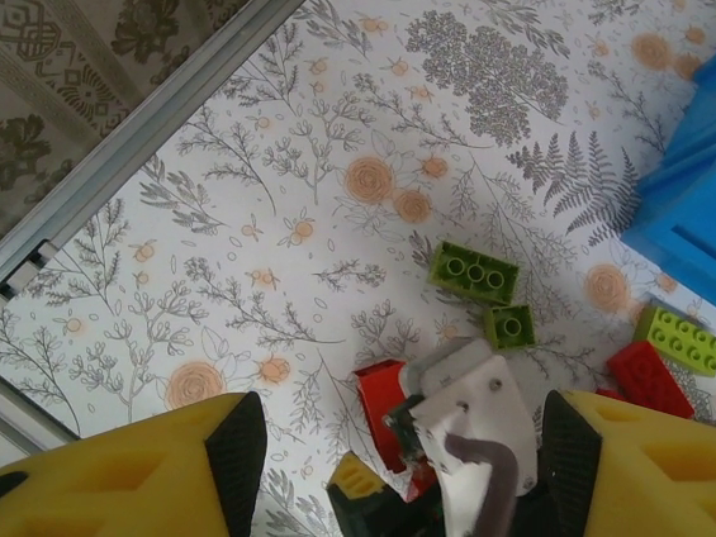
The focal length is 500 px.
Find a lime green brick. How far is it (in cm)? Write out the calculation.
Location: (510, 327)
Edges: (485, 330), (533, 325)
Apparent size = sqrt((533 - 485)^2 + (330 - 325)^2) = 48 px
Real size ≈ 3.6 cm
Distance from the camera = focal length * real size / apparent size = 500 * 3.6 / 48 = 37.5 cm
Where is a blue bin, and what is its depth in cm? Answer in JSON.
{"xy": [715, 219], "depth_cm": 43.7}
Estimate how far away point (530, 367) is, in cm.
38.7
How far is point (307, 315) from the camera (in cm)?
37.1
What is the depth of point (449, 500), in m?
0.209
